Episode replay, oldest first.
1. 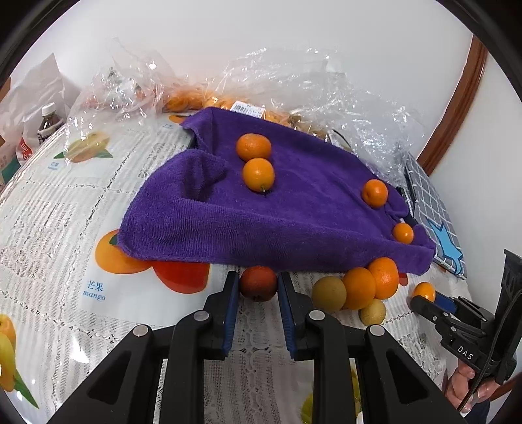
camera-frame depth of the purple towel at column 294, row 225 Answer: 134 millimeters
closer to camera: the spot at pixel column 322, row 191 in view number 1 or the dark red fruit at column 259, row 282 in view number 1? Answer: the dark red fruit at column 259, row 282 in view number 1
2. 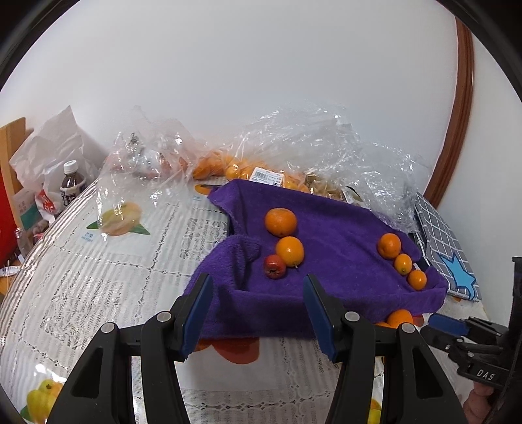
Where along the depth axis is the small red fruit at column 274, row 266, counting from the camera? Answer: 192 millimeters
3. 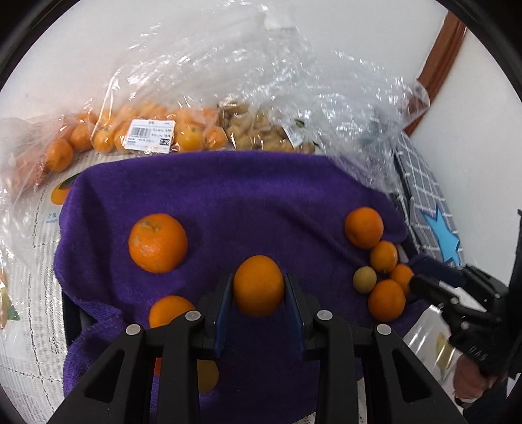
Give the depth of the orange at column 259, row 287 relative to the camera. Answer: 104 millimeters
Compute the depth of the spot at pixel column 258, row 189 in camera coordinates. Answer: 199 millimeters
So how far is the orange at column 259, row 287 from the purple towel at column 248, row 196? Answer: 108 millimeters
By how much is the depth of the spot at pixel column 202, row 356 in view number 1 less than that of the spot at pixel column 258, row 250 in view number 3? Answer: 99 millimeters
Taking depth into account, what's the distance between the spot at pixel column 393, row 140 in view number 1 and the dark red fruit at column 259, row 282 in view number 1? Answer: 394 millimeters
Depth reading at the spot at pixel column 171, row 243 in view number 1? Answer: 121 millimeters
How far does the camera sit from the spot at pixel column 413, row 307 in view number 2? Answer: 183 millimeters
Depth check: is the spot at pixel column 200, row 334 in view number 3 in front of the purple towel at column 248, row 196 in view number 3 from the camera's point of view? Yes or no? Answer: yes
